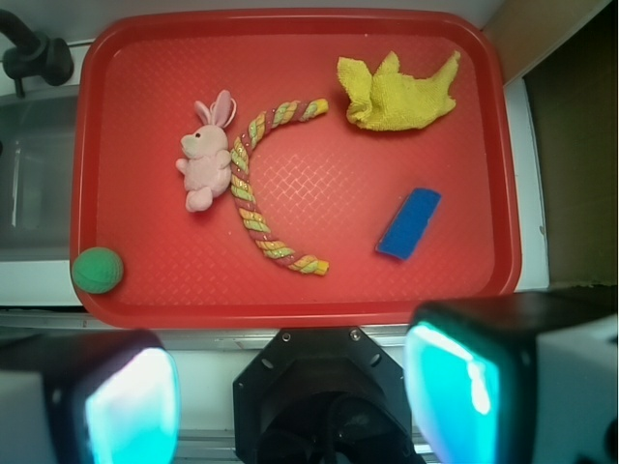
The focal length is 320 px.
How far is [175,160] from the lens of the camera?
0.972 ft

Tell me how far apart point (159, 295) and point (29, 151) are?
0.199 m

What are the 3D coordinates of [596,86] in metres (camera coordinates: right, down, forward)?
(0.253, -0.126, 0.234)

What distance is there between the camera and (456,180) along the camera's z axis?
0.299m

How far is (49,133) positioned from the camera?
29.9 centimetres

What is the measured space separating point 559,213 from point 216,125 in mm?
334

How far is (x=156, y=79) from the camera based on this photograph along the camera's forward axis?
0.303 metres

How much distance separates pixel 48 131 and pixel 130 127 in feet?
0.287

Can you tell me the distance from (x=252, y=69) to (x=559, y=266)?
35.4 cm

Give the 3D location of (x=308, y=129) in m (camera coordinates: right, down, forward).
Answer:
(0.013, -0.102, 0.301)

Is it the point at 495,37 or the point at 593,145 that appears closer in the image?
the point at 593,145

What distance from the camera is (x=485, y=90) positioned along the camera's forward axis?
11.90 inches

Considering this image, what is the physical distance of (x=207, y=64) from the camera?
12.04 inches

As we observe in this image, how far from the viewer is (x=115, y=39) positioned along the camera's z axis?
29.9cm

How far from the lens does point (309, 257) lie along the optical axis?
285 mm

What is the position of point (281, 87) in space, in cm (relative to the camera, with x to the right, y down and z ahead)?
(-1.2, -14.4, 30.5)

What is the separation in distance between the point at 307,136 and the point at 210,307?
18.1 centimetres

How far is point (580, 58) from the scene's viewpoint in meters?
0.244

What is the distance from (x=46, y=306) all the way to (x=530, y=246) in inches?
18.58

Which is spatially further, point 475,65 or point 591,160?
point 475,65
